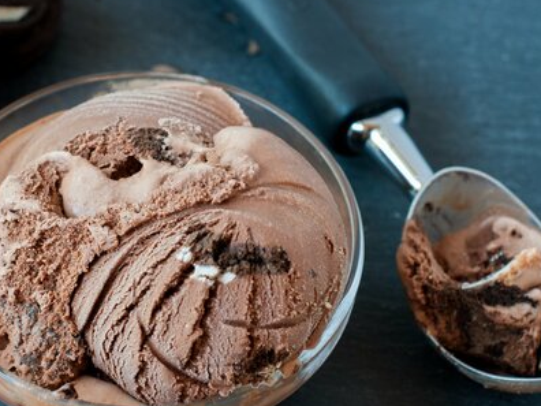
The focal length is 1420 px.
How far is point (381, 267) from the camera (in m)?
0.411
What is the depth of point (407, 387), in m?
0.385
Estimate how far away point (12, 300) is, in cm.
33.9
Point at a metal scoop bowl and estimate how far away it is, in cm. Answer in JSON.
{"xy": [458, 212], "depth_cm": 41.0}
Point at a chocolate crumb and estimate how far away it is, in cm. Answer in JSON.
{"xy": [241, 256], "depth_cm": 33.3}
